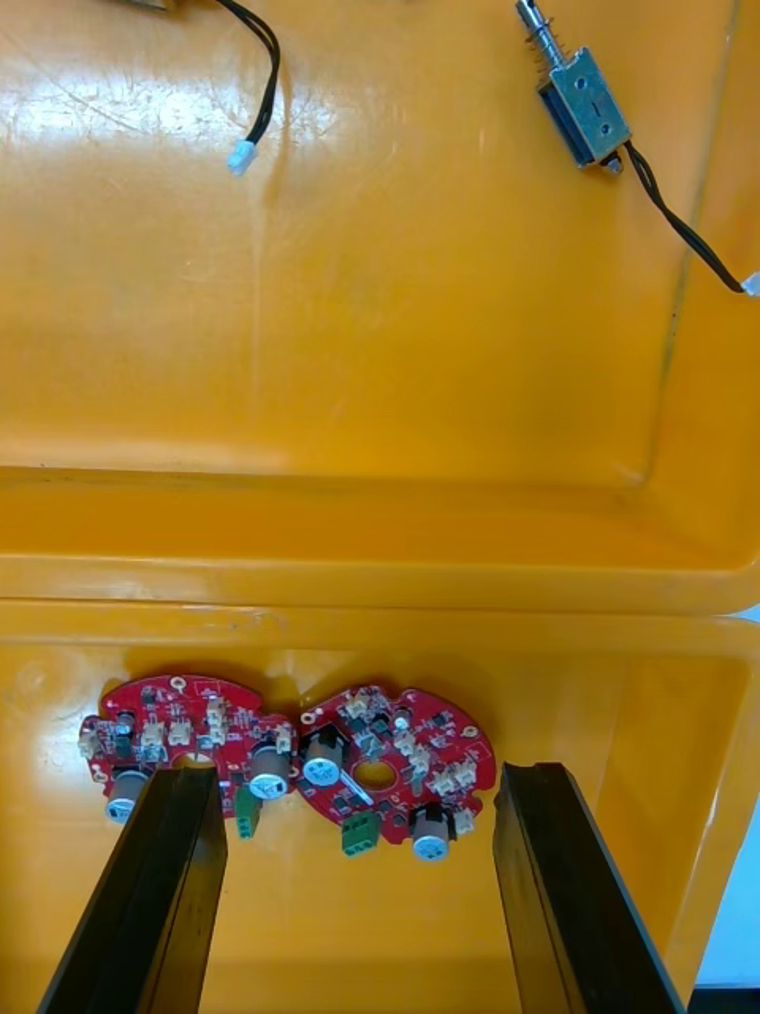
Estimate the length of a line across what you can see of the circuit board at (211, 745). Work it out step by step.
Real span ≈ 9.1 cm
Edge pixels: (83, 722), (297, 761)
Span in the image = √((297 - 83)² + (761 - 722)²) = 218 px
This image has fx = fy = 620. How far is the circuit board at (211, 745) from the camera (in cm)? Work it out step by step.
Distance from the camera = focal length × real span / span in the image = 620 × 9.1 / 218 = 25.9 cm
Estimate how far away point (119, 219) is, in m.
0.207
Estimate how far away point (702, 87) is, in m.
0.202
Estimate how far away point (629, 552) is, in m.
0.195
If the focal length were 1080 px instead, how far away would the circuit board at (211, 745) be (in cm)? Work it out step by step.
Distance from the camera = focal length × real span / span in the image = 1080 × 9.1 / 218 = 45.1 cm
